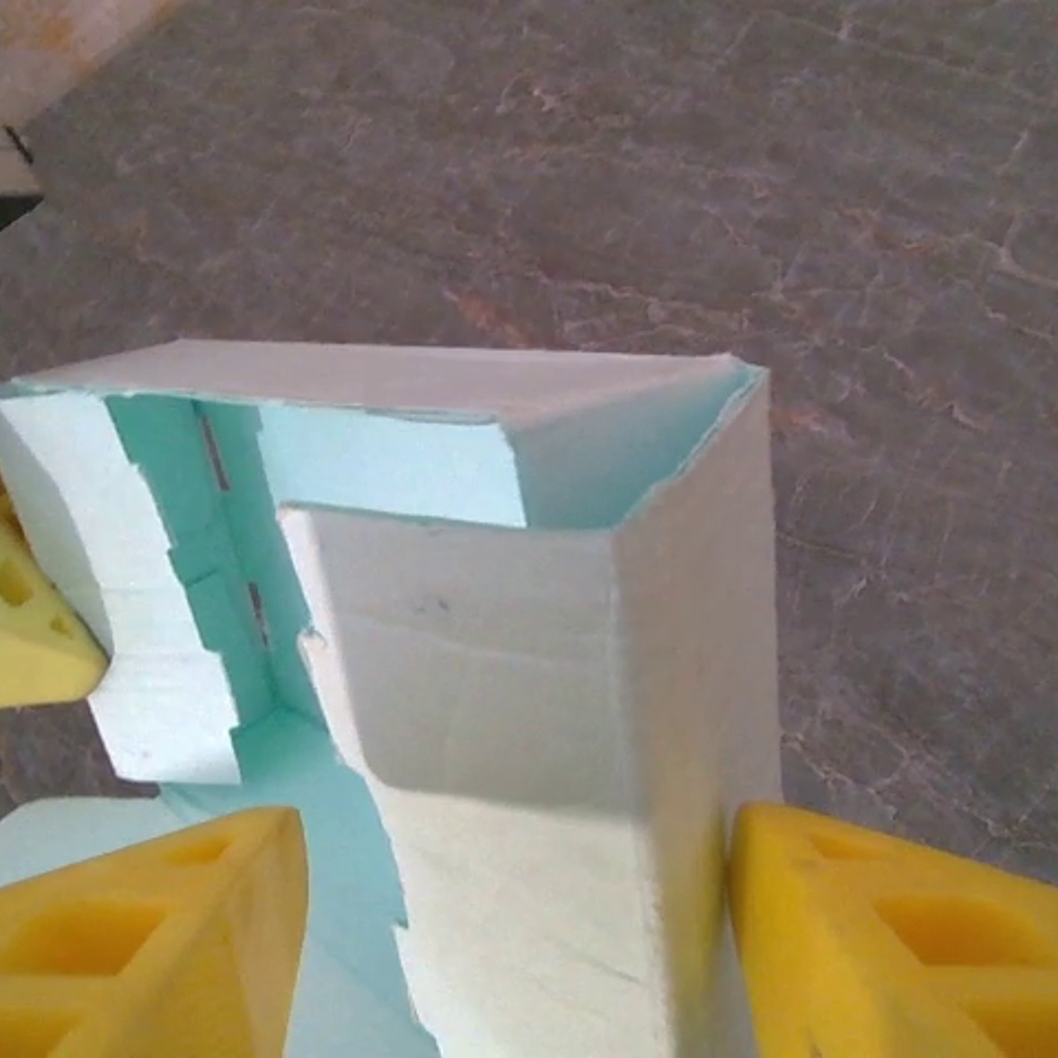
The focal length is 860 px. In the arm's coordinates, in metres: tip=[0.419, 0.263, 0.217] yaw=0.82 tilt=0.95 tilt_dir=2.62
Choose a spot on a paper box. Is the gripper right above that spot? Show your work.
Paper box: at (477, 567)
Spot straight below the gripper: (517, 846)
Gap right in the picture ≈ 0.004 m
Gap up in the picture ≈ 0.021 m
Picture right, in the arm's axes = (cos(yaw), sin(yaw)) = (cos(0.82), sin(0.82)) = (0.682, 0.731)
Picture up, in the arm's axes = (-sin(yaw), cos(yaw)) = (-0.731, 0.682)
Move = gap right × picture right + gap up × picture up = 0.004 × (0.682, 0.731) + 0.021 × (-0.731, 0.682) = (-0.013, 0.017) m
New position = tip + move = (0.419, 0.263) + (-0.013, 0.017) = (0.406, 0.280) m
Length of the move = √((-0.013)² + 0.017²) = 0.021 m
Lined up (within 0.02 m)? 0.021 ≥ 0.02, so no
